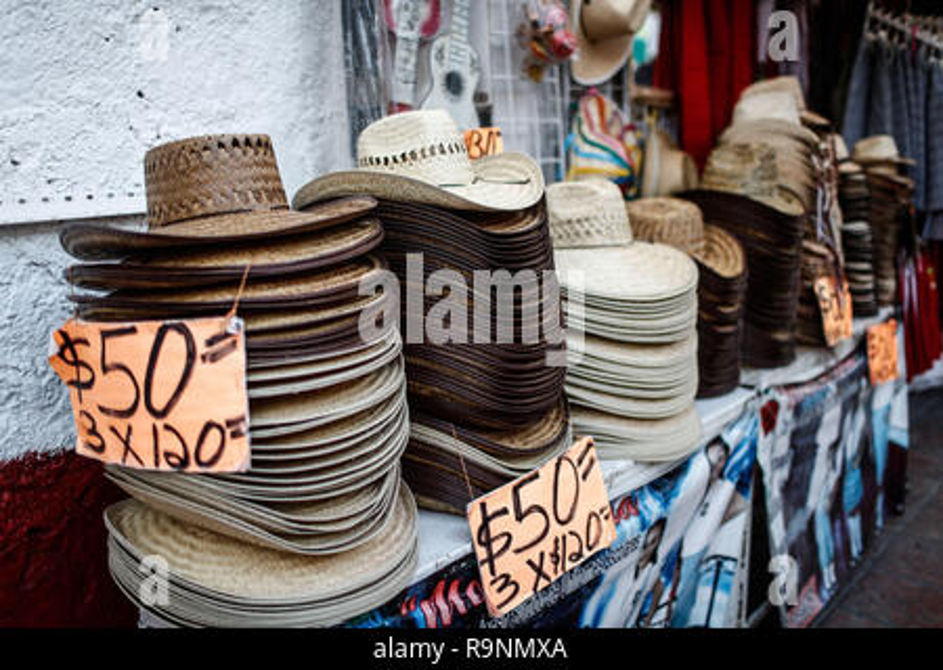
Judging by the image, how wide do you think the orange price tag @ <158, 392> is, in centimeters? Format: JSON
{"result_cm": 21.0}
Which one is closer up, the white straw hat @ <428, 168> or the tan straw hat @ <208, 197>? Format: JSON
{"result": "tan straw hat"}
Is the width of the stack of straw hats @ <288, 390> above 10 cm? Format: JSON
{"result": true}
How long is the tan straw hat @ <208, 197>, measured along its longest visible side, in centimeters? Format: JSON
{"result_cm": 35.9}
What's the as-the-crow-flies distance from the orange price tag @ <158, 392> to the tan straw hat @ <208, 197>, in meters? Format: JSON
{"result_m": 0.247}
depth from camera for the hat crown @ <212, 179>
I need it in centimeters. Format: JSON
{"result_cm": 96.8}
